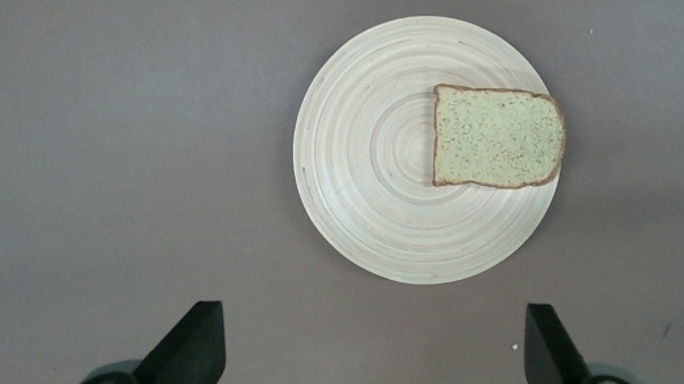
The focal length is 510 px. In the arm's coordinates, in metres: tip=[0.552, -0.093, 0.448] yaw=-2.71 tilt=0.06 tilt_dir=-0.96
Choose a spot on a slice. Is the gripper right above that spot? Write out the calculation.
Slice: at (501, 137)
Where the gripper would land: (403, 181)
Offset right in the picture ≈ 0.110 m
Offset up in the picture ≈ 0.051 m
Picture right, in the arm's axes = (cos(yaw), sin(yaw)) = (cos(-2.71), sin(-2.71)) = (-0.908, -0.418)
Picture up, in the arm's axes = (-sin(yaw), cos(yaw)) = (0.418, -0.908)
Move = offset right * picture right + offset up * picture up = 0.110 * (-0.908, -0.418) + 0.051 * (0.418, -0.908) = (-0.079, -0.092) m
Goal = tip + move = (0.552, -0.093) + (-0.079, -0.092) = (0.473, -0.185) m
Length of the move = sqrt((-0.079)^2 + (-0.092)^2) = 0.121 m
Lined up (within 0.02 m)? 0.121 >= 0.02, so no
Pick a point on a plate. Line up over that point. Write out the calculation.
Plate: at (366, 128)
Where the gripper would land: (403, 181)
Offset right in the picture ≈ -0.041 m
Offset up in the picture ≈ 0.063 m
Picture right, in the arm's axes = (cos(yaw), sin(yaw)) = (cos(-2.71), sin(-2.71)) = (-0.908, -0.418)
Picture up, in the arm's axes = (-sin(yaw), cos(yaw)) = (0.418, -0.908)
Move = offset right * picture right + offset up * picture up = -0.041 * (-0.908, -0.418) + 0.063 * (0.418, -0.908) = (0.064, -0.040) m
Goal = tip + move = (0.552, -0.093) + (0.064, -0.040) = (0.616, -0.133) m
Length of the move = sqrt(0.064^2 + (-0.040)^2) = 0.075 m
Lined up already (within 0.02 m)? 0.075 >= 0.02, so no
